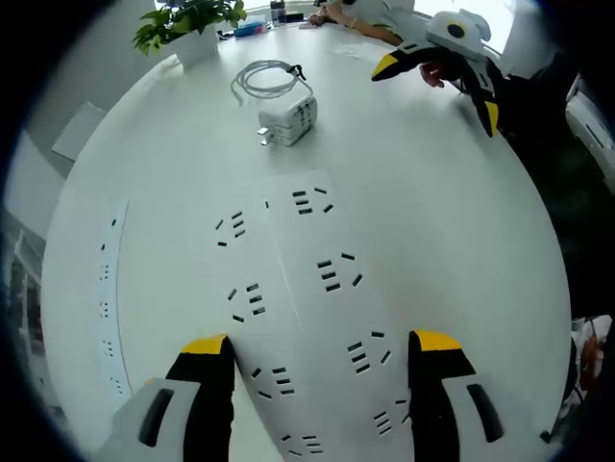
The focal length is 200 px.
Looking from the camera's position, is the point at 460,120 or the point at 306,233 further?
the point at 460,120

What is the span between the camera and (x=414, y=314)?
0.398 ft

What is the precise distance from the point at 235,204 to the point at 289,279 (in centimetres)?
5.5

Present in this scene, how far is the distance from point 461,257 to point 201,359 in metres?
0.19

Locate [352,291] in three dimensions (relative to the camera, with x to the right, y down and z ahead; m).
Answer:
(0.018, 0.024, 0.097)

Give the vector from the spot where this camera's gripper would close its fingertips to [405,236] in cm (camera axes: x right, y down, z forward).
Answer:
(6.9, -5.5, 1.7)

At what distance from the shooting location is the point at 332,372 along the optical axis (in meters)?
0.08

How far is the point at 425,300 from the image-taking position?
0.12 meters

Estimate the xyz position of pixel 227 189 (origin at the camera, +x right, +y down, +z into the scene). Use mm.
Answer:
(-77, -45, 159)

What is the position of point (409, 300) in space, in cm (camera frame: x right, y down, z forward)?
(6.4, 4.0, 12.5)

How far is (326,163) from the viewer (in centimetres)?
16.6

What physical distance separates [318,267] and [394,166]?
4.95 inches

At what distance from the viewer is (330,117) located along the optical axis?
19.2 cm

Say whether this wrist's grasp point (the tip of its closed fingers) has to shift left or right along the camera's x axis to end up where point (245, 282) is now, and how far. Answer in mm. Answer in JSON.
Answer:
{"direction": "left", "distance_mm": 33}

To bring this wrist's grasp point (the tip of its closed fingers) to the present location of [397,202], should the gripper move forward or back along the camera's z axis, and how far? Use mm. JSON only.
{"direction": "forward", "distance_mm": 28}

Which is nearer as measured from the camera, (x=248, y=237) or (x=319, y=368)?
(x=319, y=368)

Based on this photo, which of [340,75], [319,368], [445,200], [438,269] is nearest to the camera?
[319,368]

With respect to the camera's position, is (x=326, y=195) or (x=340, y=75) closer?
(x=326, y=195)

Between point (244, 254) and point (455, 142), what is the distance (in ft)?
0.84

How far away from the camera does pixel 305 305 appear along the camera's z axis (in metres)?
0.09

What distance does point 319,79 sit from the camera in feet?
0.76

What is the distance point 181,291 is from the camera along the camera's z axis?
0.13 meters

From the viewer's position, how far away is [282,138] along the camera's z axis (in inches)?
6.56

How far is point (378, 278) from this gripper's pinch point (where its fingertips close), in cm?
5.2

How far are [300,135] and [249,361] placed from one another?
18.6cm

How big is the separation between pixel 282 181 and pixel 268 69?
312mm

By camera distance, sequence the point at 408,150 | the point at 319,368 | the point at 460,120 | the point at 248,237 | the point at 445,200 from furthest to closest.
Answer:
1. the point at 460,120
2. the point at 408,150
3. the point at 445,200
4. the point at 248,237
5. the point at 319,368
